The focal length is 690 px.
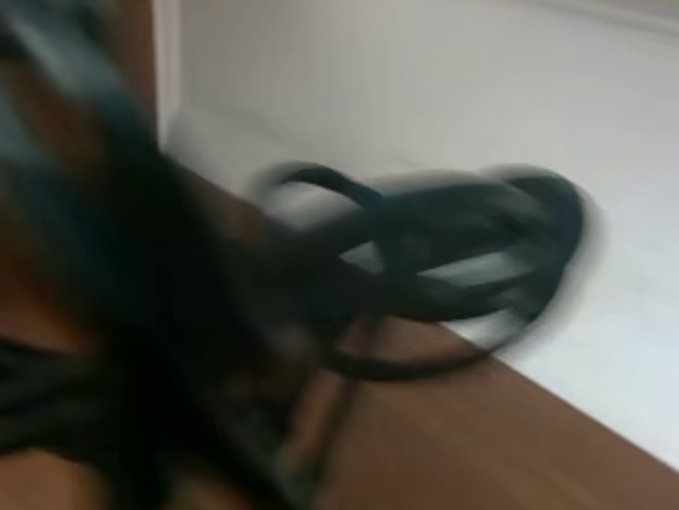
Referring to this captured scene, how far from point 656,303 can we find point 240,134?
2.004 feet

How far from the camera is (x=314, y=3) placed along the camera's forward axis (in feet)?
2.642

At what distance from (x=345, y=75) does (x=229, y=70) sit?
23.1 cm

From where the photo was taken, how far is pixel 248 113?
0.957 m

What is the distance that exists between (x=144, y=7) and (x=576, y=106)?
71.1 cm

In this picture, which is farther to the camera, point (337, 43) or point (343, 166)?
point (343, 166)

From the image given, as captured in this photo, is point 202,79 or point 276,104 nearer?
point 276,104

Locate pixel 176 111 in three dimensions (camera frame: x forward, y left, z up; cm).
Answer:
(109.7, 25.7, 22.7)

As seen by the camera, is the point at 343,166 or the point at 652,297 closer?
the point at 652,297

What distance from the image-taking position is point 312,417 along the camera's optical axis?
0.648 metres

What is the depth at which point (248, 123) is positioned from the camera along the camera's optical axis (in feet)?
3.162

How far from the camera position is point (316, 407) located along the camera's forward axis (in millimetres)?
660

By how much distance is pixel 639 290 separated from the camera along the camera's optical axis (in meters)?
0.607

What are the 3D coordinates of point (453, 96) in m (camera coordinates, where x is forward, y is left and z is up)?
(0.698, -0.115, 0.159)

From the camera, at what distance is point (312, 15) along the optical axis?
812 mm

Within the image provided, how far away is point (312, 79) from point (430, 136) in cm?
19.1

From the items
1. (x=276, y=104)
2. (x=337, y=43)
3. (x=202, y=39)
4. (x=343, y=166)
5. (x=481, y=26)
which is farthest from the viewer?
(x=202, y=39)

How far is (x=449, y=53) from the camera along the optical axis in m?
0.686

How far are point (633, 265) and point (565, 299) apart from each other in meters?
0.080

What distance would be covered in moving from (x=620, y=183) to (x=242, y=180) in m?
0.575

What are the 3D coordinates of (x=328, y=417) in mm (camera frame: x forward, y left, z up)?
(650, 10, -156)

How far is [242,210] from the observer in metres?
1.007

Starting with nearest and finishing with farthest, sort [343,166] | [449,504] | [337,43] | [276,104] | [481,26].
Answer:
[449,504] → [481,26] → [337,43] → [343,166] → [276,104]
